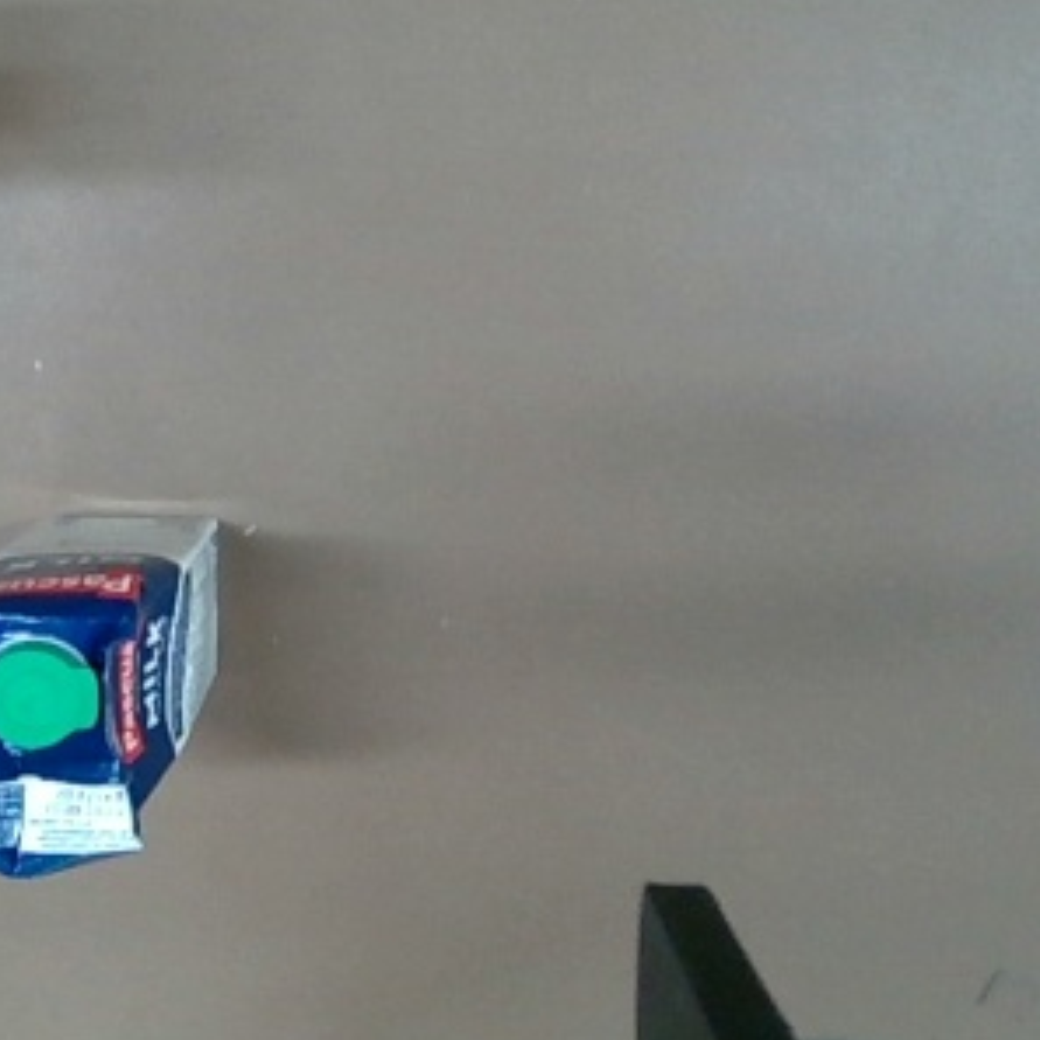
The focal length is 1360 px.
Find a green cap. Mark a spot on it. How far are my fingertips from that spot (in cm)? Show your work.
Where the fingertips would meet: pixel (241, 965), depth ~ 16.4 cm
Green cap: pixel (40, 698), depth ~ 39.9 cm
Ahead = object depth - fingertip depth = 39.9 - 16.4 = 23.5 cm
Right of the fingertips ~ -7.4 cm
Down from the fingertips ~ 1.0 cm
Distance = sqrt(ahead**2 + right**2 + down**2) = sqrt(23.5**2 + (-7.4)**2 + 1.0**2) = 24.7 cm
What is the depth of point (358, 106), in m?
0.571
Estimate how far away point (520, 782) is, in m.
0.605
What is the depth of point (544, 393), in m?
0.585
